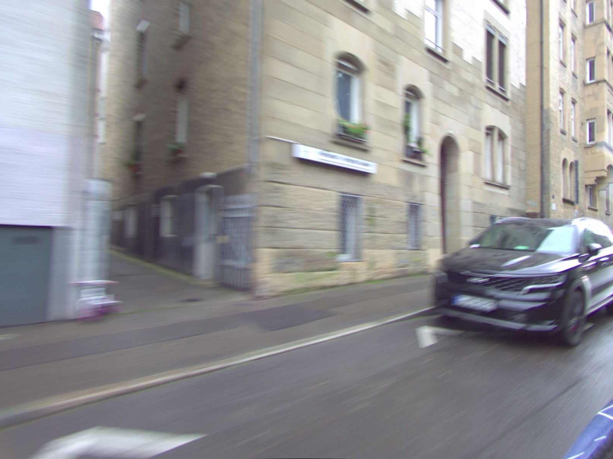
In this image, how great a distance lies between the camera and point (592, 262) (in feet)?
17.6

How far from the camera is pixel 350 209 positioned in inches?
360

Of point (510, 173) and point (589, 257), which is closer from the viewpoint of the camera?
point (589, 257)

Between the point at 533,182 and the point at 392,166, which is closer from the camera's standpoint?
the point at 392,166

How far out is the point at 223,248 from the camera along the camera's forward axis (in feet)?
27.7

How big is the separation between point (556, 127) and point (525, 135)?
1330 mm

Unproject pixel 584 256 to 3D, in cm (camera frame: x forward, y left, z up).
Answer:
(525, -382, -36)

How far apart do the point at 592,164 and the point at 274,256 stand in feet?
72.4

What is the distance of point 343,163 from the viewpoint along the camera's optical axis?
8458 millimetres

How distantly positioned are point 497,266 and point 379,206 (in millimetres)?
4469

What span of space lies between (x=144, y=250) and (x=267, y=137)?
7337 mm

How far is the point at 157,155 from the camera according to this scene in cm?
1214

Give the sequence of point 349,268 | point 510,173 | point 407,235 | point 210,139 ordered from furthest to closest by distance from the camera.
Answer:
point 510,173
point 407,235
point 210,139
point 349,268

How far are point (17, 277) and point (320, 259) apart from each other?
5.07 m

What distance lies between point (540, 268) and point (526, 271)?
0.56 ft

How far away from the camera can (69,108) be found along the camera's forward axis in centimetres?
515

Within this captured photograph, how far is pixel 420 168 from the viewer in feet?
34.9

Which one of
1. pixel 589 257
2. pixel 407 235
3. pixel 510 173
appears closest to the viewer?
pixel 589 257

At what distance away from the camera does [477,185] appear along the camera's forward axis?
1281 centimetres

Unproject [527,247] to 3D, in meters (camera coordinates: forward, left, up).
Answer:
(6.21, -3.60, -0.28)

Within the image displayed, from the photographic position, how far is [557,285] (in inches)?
186

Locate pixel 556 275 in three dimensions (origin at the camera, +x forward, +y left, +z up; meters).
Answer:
(4.74, -3.11, -0.55)

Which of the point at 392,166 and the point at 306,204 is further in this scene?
the point at 392,166
